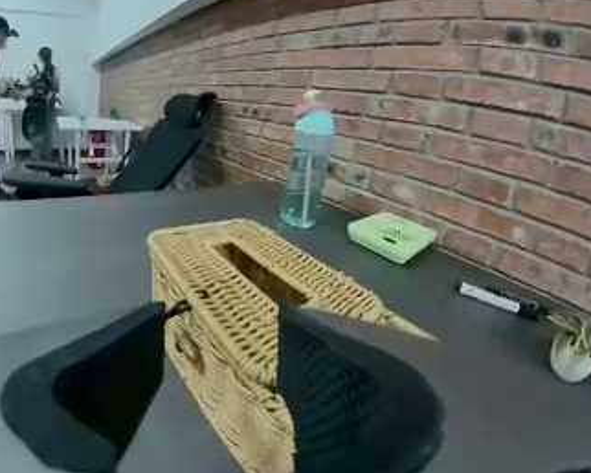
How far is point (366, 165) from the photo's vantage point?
68.8 cm

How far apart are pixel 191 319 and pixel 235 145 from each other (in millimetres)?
944

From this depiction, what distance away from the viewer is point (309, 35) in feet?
2.271

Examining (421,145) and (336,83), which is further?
(336,83)

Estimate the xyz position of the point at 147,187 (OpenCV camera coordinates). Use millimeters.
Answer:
(-532, -163, 900)

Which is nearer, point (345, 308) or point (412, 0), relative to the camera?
point (345, 308)

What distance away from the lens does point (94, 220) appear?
16.27 inches

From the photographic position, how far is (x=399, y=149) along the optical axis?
62.4cm

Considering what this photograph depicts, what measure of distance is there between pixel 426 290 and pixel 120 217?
0.546 m

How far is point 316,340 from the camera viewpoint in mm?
89

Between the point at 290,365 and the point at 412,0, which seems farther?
the point at 412,0

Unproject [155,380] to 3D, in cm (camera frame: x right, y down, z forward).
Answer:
(-4.7, 5.4, 8.9)

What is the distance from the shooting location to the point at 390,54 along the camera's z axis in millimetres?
569

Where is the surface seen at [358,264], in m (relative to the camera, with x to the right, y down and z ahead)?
(0.107, 0.049, 0.490)

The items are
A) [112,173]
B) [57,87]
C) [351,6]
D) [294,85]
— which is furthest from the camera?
[57,87]

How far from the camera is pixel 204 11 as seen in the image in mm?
990

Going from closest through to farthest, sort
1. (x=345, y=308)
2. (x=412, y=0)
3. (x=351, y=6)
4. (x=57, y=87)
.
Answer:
(x=345, y=308) < (x=412, y=0) < (x=351, y=6) < (x=57, y=87)

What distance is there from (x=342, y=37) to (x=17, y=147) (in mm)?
4347

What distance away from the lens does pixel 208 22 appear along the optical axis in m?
0.986

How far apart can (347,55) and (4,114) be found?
4.331m

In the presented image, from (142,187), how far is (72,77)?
11.666ft

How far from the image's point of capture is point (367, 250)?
1.788 feet

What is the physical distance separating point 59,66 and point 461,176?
4.501m
